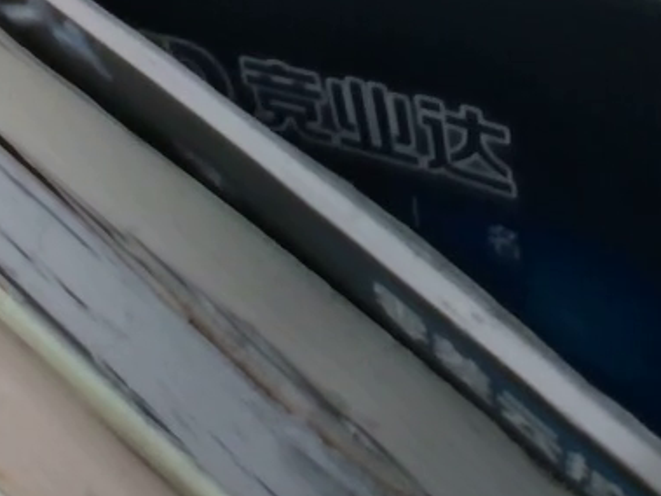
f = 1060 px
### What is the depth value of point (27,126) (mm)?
Maybe 182 millimetres.

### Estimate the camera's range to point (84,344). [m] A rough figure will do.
It's about 0.16 metres away.

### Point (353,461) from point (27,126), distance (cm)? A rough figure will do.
I'd say 8 centimetres.

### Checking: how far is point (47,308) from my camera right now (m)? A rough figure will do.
Roughly 0.16 metres.

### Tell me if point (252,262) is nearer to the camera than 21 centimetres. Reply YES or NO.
YES

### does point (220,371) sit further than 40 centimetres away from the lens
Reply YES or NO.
NO

